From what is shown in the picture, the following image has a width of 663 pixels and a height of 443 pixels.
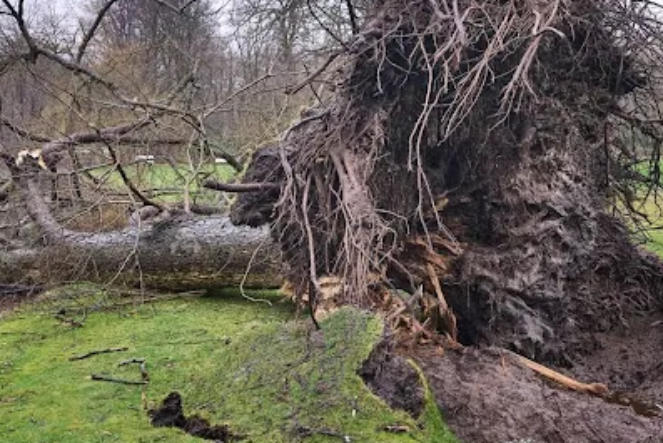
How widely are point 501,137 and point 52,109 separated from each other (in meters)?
9.23

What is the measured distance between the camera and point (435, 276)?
4935 mm

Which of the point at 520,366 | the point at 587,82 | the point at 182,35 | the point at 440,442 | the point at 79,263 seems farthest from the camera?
the point at 182,35

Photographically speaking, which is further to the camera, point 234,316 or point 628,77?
point 234,316

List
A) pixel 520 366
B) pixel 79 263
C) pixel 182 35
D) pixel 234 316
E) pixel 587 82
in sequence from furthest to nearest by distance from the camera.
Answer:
1. pixel 182 35
2. pixel 79 263
3. pixel 234 316
4. pixel 587 82
5. pixel 520 366

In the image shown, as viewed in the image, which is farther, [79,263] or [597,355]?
[79,263]

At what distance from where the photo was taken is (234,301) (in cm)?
794

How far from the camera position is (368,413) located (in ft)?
11.8

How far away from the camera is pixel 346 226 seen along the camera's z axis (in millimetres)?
4699

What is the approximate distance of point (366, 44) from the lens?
4.88 metres

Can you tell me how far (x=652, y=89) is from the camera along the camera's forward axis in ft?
17.5

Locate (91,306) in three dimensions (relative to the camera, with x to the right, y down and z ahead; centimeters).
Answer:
(-239, 84, 770)

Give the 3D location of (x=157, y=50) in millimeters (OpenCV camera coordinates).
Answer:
(-3041, -2987, 13303)

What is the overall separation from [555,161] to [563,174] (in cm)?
11

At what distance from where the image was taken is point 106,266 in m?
8.40

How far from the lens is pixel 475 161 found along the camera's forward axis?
203 inches

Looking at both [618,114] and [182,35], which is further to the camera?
[182,35]

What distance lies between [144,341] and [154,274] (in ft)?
7.30

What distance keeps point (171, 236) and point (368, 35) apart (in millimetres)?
4051

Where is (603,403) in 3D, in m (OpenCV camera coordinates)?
(1.41, 0.94, 4.01)

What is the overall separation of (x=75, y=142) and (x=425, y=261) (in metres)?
5.73

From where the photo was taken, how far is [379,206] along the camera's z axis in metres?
5.18

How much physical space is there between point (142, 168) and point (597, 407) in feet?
24.0
